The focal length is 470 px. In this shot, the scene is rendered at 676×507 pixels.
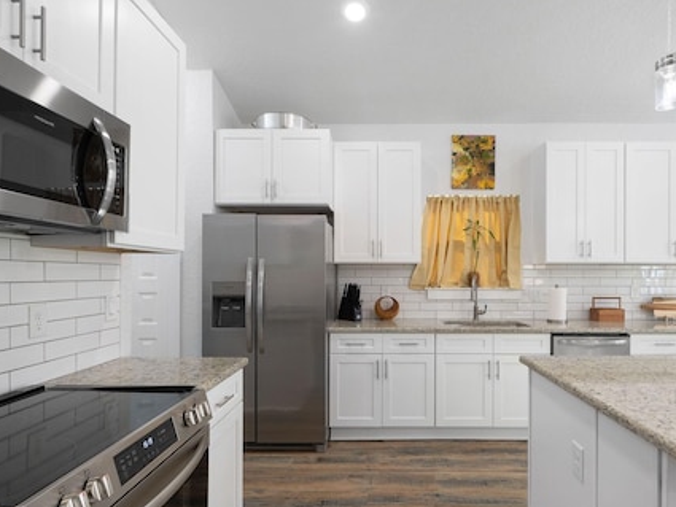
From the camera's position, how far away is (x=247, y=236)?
350 cm

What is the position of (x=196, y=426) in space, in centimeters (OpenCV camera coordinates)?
(-44, 54, 149)

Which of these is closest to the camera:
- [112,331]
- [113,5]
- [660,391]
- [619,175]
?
[660,391]

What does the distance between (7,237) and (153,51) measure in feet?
3.12

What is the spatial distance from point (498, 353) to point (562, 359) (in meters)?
1.55

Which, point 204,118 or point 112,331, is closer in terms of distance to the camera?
point 112,331

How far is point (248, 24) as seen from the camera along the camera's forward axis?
331 centimetres

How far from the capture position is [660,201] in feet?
12.1

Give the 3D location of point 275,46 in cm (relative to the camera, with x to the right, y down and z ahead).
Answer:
(-43, -147, 349)

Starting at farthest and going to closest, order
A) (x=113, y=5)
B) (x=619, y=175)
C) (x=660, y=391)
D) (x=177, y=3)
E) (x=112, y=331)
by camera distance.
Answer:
(x=619, y=175), (x=177, y=3), (x=112, y=331), (x=113, y=5), (x=660, y=391)

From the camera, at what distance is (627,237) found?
12.2 feet

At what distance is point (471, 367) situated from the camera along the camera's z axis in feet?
11.5

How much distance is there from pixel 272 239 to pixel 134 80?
5.57 feet

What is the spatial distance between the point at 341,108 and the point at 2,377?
323 cm

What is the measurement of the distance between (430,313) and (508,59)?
215 cm

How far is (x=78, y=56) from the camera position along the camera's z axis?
5.14ft

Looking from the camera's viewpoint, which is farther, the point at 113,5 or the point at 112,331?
the point at 112,331

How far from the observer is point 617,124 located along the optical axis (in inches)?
163

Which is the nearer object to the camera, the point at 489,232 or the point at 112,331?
the point at 112,331

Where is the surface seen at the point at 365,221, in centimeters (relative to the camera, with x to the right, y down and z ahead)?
(24, -26, 392)

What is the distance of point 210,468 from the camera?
71.5 inches

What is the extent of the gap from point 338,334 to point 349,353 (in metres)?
0.17

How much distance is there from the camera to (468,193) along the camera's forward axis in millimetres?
4249
